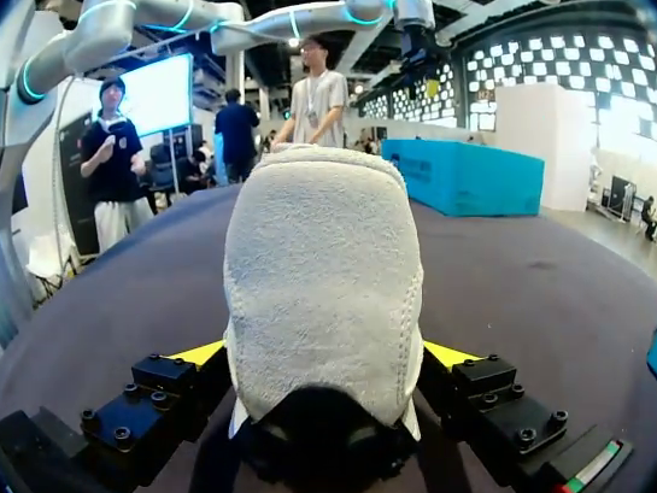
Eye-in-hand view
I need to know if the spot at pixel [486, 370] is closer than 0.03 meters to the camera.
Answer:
no
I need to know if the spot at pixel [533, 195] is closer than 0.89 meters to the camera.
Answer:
yes
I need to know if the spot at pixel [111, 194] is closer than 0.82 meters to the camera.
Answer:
no
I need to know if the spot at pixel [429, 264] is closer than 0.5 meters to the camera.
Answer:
yes
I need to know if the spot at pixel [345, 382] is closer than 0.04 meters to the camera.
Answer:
no
